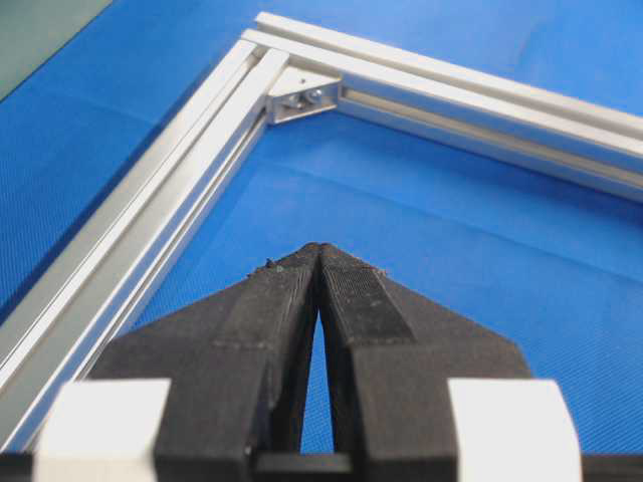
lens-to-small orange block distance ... not in view
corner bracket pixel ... (301, 92)
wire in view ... false
